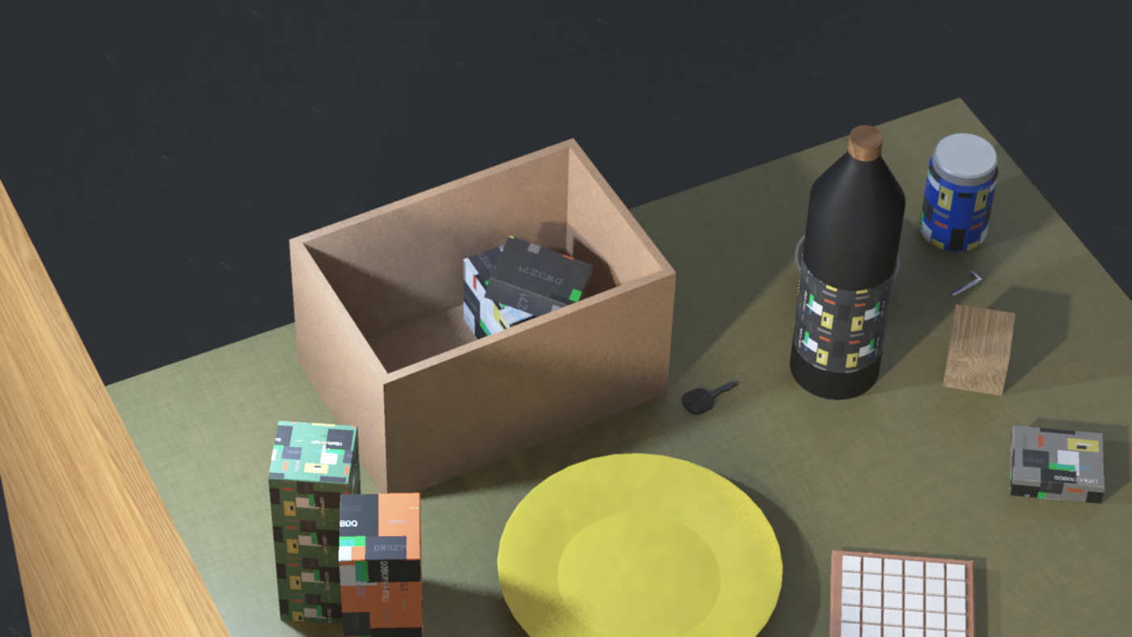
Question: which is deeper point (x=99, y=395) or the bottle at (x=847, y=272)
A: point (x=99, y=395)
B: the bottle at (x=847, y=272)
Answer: B: the bottle at (x=847, y=272)

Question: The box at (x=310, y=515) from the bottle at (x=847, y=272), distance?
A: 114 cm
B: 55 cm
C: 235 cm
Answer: B: 55 cm

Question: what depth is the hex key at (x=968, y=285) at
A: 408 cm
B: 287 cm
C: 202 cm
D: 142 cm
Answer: B: 287 cm

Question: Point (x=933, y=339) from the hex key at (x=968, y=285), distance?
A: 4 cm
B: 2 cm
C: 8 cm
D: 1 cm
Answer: C: 8 cm

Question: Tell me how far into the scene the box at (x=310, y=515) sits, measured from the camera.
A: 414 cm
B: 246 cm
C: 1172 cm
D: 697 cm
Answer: B: 246 cm

